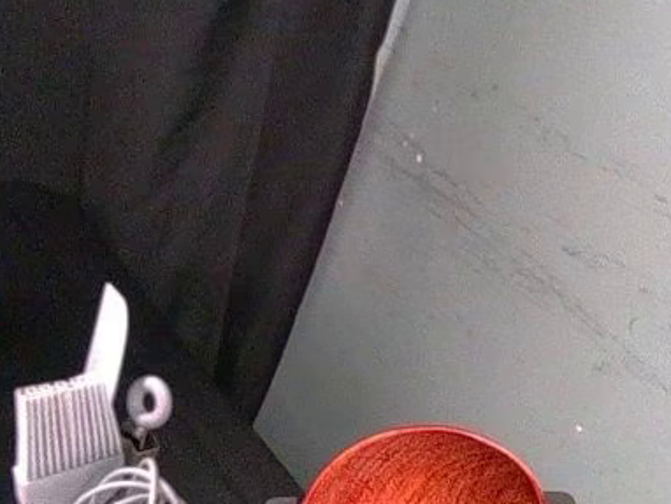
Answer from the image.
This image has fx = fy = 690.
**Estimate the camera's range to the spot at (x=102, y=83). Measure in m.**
0.758 meters

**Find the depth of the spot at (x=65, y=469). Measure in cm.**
24.2 centimeters

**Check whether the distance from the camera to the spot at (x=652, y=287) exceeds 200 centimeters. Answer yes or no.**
no

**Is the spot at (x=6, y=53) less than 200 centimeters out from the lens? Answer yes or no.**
yes

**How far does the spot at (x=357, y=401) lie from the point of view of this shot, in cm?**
92.2 centimeters

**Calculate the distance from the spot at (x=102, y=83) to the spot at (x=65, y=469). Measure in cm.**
59.7 centimeters

